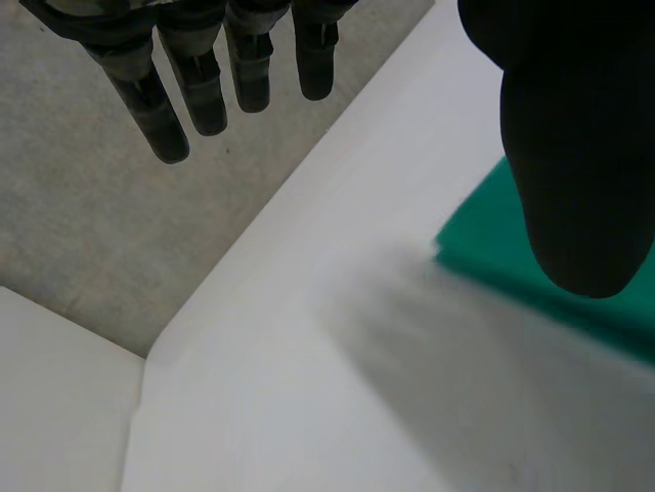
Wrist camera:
<question>Guess how far the surface at column 148, row 331 is from the lens.</question>
<answer>approx. 67.1 cm</answer>
<question>Kindly provide the distance between the surface at column 95, row 422 and the surface at column 85, row 402.</question>
<answer>approx. 3.3 cm</answer>
<question>which one is more distant the surface at column 95, row 422 or the surface at column 276, row 131</question>
<answer>the surface at column 276, row 131</answer>
